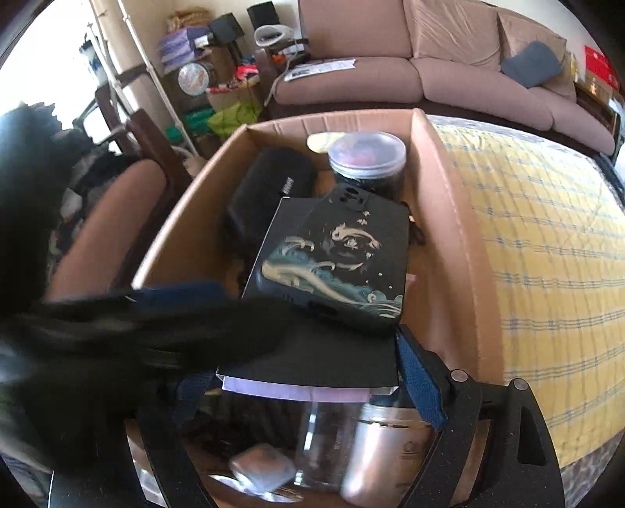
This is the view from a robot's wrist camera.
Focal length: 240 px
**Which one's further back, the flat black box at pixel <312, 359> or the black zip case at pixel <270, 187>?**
Looks like the black zip case.

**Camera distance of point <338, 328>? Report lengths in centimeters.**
About 10.9 centimeters.

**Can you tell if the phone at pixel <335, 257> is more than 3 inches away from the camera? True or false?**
true

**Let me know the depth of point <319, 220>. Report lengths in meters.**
About 0.152 meters.

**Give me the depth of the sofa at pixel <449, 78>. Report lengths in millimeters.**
That's 594 millimeters.

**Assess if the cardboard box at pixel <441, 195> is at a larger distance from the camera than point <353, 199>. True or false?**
false

